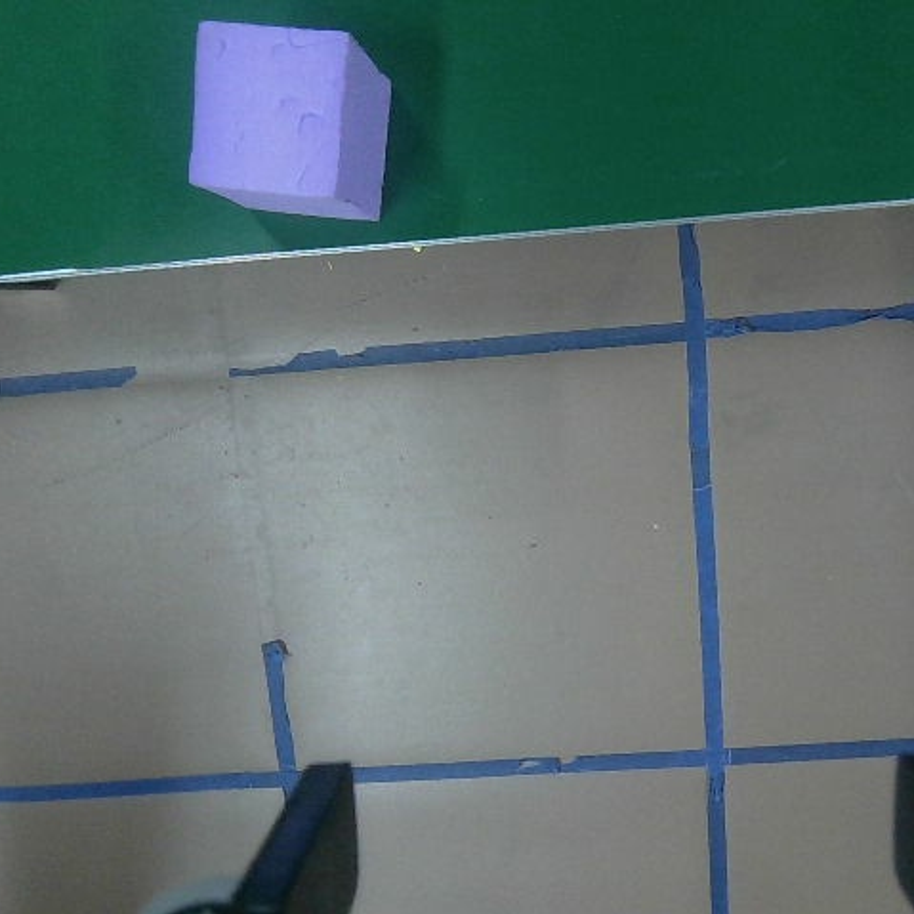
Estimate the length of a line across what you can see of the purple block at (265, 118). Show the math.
Real size ≈ 7.6 cm
Edges: (194, 113), (388, 129)
Apparent size = √((388 - 194)² + (129 - 113)²) = 195 px
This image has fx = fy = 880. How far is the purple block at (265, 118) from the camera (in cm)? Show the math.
Depth = focal length × real size / apparent size = 880 × 7.6 / 195 = 34.3 cm
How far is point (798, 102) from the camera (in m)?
0.373
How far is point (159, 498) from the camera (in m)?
0.493
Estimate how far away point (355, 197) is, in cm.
35.6
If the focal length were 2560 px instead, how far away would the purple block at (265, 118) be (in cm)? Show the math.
Depth = focal length × real size / apparent size = 2560 × 7.6 / 195 = 99.8 cm
